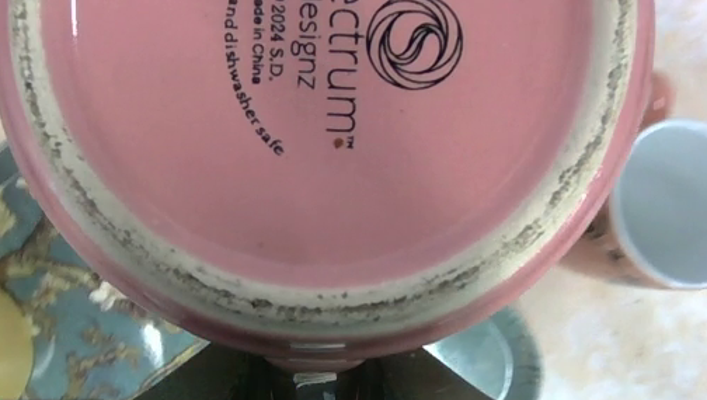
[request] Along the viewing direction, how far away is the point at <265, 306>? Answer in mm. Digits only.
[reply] 67
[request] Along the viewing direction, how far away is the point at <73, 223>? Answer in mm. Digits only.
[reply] 65
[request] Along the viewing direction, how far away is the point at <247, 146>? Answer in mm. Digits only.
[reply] 66
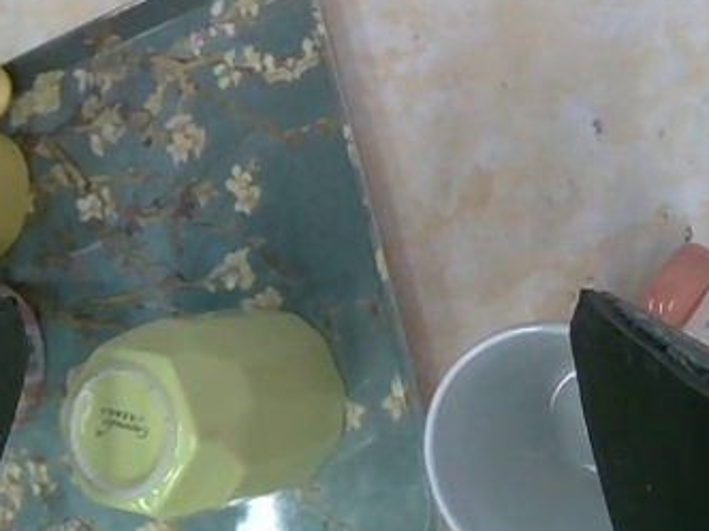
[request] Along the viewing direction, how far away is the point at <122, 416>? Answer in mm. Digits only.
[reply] 340
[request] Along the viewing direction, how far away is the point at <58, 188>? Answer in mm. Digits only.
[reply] 496
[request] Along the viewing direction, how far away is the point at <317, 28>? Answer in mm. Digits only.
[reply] 436
